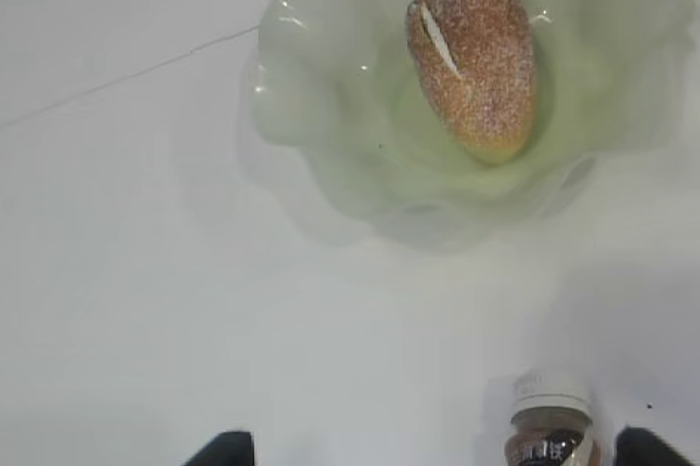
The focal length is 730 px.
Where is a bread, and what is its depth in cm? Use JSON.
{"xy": [467, 27], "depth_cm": 35.0}
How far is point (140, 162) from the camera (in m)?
0.44
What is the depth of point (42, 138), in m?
0.47
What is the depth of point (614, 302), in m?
0.34
